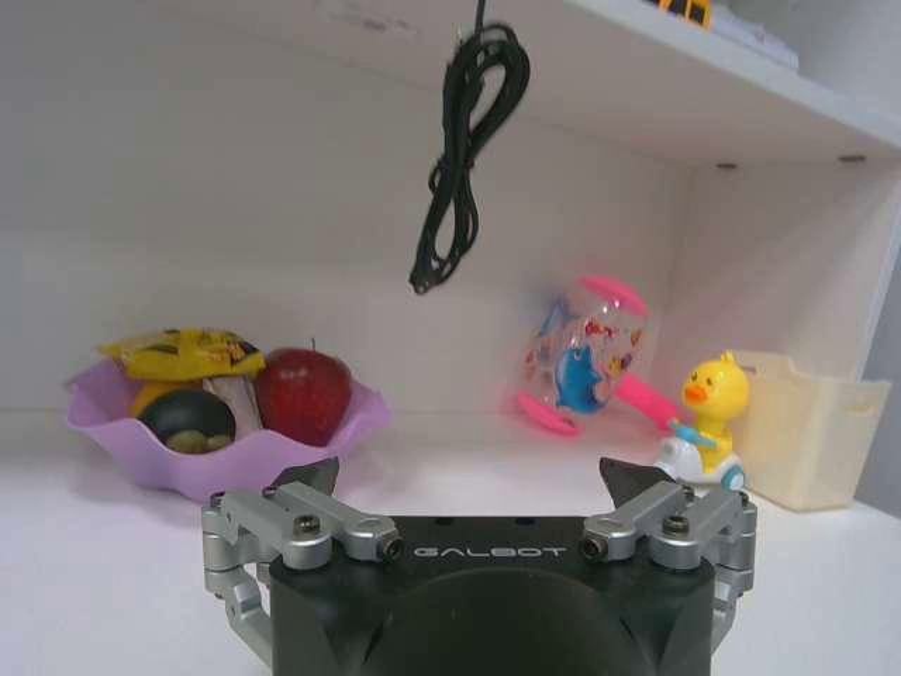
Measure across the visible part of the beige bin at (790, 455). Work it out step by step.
Physical span ≈ 12.1 cm
Edges: (778, 502), (811, 377)
Span in pixels = √((811 - 778)² + (502 - 377)²) = 129 px
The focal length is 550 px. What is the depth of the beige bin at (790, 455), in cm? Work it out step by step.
Distance = focal length × physical span / span in pixels = 550 × 12.1 / 129 = 51.6 cm
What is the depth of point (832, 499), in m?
0.522
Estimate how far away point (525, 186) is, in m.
0.619
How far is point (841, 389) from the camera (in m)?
0.485
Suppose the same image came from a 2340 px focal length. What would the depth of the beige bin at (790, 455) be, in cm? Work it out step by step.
Distance = focal length × physical span / span in pixels = 2340 × 12.1 / 129 = 219.5 cm
